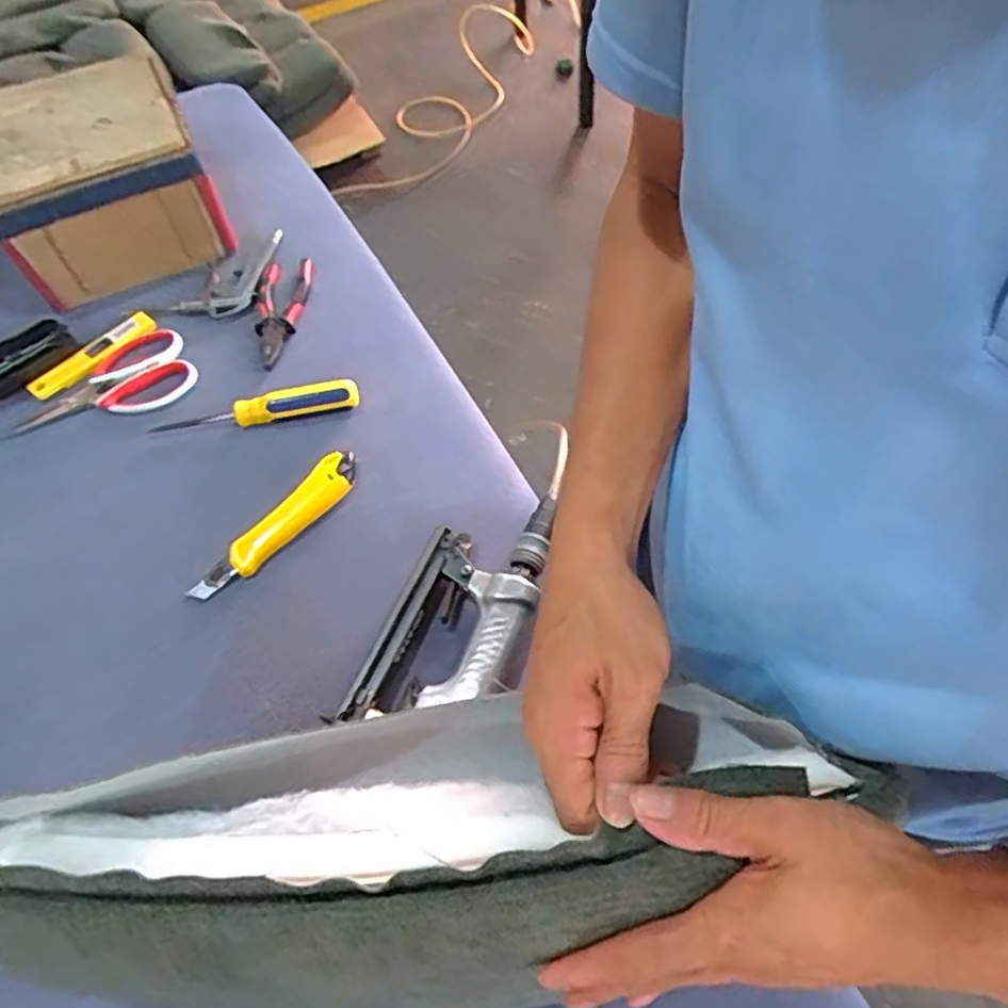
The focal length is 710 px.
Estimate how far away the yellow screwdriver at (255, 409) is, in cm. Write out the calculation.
Opposite edges: (151, 430), (359, 393)
Real span across the line of sight ≈ 19.9 cm
Apparent span = √((359 - 151)² + (430 - 393)²) = 211 px
Depth = focal length × real span / apparent span = 710 × 19.9 / 211 = 67.0 cm
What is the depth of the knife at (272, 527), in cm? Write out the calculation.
Opposite edges: (198, 601), (354, 454)
Real span across the line of sight ≈ 18.3 cm
Apparent span = √((354 - 198)² + (601 - 454)²) = 214 px
Depth = focal length × real span / apparent span = 710 × 18.3 / 214 = 60.7 cm
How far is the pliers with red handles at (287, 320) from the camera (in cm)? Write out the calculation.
Opposite edges: (309, 258), (263, 368)
Real span across the line of sight ≈ 12.5 cm
Apparent span = √((309 - 263)² + (368 - 258)²) = 119 px
Depth = focal length × real span / apparent span = 710 × 12.5 / 119 = 74.6 cm
